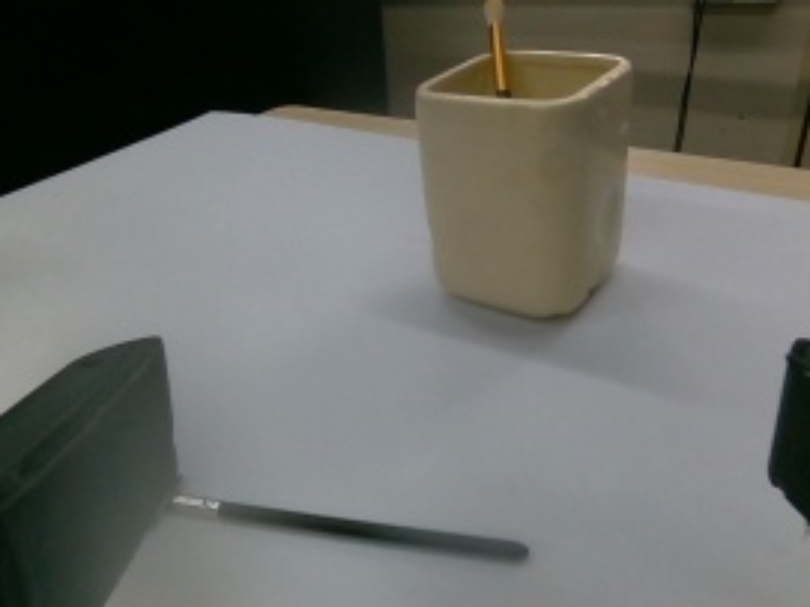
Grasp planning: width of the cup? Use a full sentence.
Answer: From the image, the width of the cup is estimated at 3.7 inches.
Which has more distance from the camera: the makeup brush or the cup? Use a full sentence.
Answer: Of the cup and the makeup brush, the one with the larger depth is the makeup brush.
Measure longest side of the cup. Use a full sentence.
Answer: Tip to tip, the cup measures about 5.3 inches.
